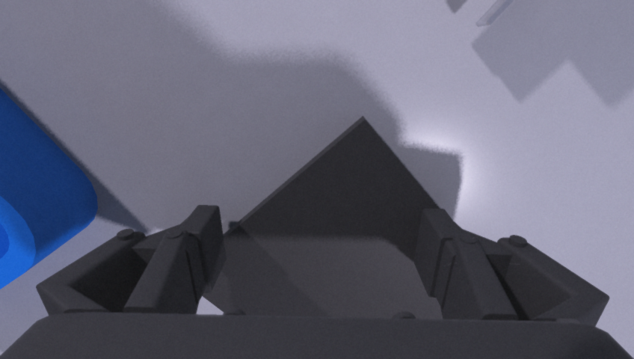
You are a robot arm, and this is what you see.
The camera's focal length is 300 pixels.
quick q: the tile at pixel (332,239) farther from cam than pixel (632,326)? nope
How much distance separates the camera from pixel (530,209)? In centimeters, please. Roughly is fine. 12cm
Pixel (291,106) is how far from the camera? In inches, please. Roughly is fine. 4in
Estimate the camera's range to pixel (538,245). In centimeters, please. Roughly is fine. 13cm
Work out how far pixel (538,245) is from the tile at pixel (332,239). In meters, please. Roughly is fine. 0.09m
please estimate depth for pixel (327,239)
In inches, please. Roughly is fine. 5in
